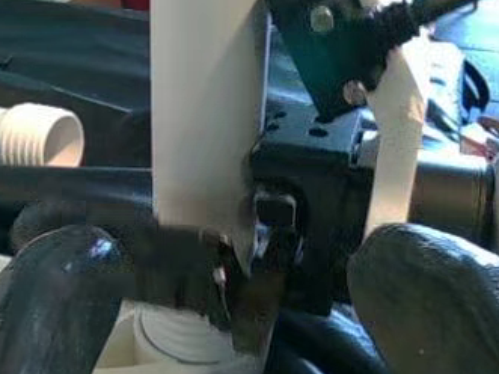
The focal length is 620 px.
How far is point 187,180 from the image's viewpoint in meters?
0.169

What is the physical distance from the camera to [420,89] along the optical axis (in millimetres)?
151

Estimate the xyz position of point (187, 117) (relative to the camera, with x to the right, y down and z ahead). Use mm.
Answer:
(-16, -18, 161)

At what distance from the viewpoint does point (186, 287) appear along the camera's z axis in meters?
0.178

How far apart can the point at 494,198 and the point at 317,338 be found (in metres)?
0.090

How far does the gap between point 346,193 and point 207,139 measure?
0.131 ft

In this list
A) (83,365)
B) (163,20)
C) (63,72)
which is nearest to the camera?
(83,365)

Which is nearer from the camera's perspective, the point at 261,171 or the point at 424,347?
the point at 424,347

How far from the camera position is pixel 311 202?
0.556 ft

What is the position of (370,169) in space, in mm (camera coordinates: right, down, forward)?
(32, -4, 168)

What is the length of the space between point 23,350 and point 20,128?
0.273 m

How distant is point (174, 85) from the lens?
158 millimetres

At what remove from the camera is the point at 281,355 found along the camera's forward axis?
218 millimetres

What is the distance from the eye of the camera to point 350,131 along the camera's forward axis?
17.5cm

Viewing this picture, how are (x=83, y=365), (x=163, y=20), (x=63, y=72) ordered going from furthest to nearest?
(x=63, y=72), (x=163, y=20), (x=83, y=365)

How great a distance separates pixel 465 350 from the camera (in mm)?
72

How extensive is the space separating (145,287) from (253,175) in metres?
0.050

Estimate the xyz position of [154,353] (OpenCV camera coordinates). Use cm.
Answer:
(-3.1, 5.5, 19.9)

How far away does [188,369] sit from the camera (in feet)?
0.641

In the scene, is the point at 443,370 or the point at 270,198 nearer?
the point at 443,370

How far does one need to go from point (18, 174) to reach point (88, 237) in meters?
0.210

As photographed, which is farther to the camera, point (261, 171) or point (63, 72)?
point (63, 72)

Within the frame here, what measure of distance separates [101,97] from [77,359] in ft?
1.223
